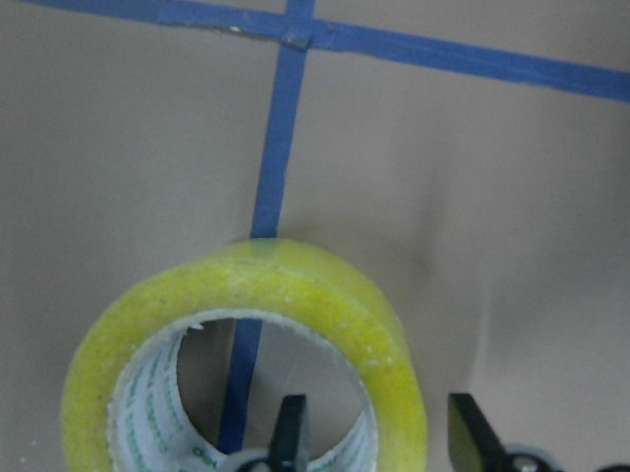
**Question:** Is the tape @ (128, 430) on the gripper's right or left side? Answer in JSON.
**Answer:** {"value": "left"}

